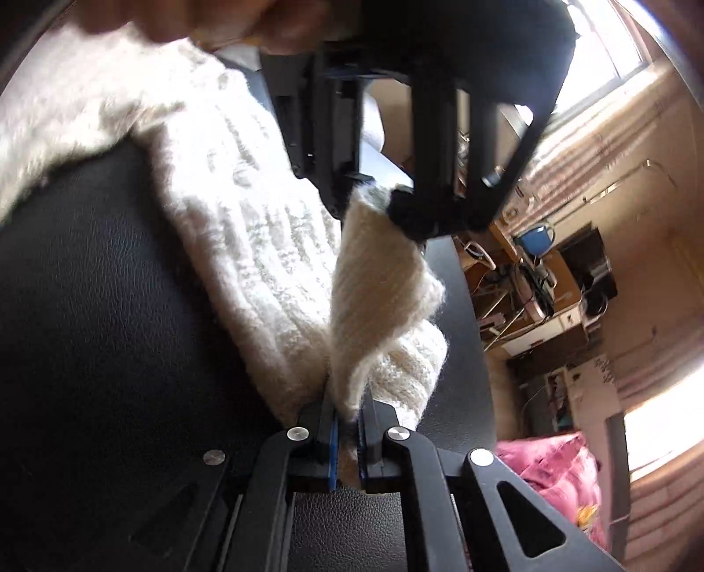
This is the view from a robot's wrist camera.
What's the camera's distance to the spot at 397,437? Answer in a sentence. In camera coordinates, the spot at 397,437 has a depth of 7.5cm.
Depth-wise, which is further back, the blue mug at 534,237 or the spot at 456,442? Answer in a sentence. Of the two, the blue mug at 534,237 and the spot at 456,442, the farther is the blue mug at 534,237.
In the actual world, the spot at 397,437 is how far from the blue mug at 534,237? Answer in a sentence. A straight line from the spot at 397,437 to the blue mug at 534,237 would be 169.9cm long.
